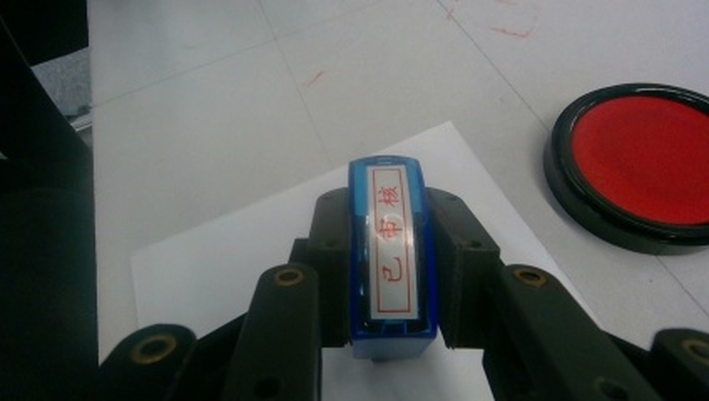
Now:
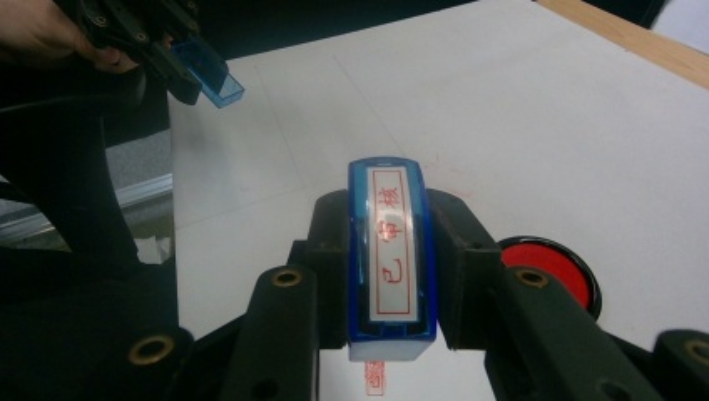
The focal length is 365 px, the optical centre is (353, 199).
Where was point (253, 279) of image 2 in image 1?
[201, 172]
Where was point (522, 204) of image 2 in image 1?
[610, 44]
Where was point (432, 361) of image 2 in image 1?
hidden
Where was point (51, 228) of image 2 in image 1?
hidden
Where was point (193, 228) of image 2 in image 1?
[116, 105]
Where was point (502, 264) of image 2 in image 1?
on the gripper
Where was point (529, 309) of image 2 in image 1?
on the gripper
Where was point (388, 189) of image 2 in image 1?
moved
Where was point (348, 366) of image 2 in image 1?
hidden
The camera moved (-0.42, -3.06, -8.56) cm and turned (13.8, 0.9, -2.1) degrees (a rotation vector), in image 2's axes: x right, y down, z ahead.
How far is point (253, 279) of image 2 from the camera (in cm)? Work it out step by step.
Same point in image 1: (201, 172)
Lens distortion: small
With the camera's turn undone = (201, 172) rotated by (-13.8, -0.9, 2.1) degrees = (192, 255)
Shift in x = 192 - 253 = -61 px
Pixels from centre = 192 - 353 = -161 px
Depth = (focal length * move right - pixels from centre * move ahead) / shift = (365 * (-0.42) - (-161) * (-8.56)) / (-61) = (-153.3 - 1378.16) / (-61) = -1531.46 / (-61) = 25.1 cm
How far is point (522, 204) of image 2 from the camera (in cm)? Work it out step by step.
Same point in image 1: (610, 44)
Lens distortion: small
With the camera's turn undone = (610, 44) rotated by (-13.8, -0.9, 2.1) degrees = (589, 149)
Shift in x = 589 - 522 = 67 px
Pixels from centre = 589 - 353 = 236 px
Depth = (focal length * move right - pixels from centre * move ahead) / shift = (365 * (-0.42) - 236 * (-8.56)) / 67 = (-153.3 - (-2020.16)) / 67 = 1866.86 / 67 = 27.9 cm
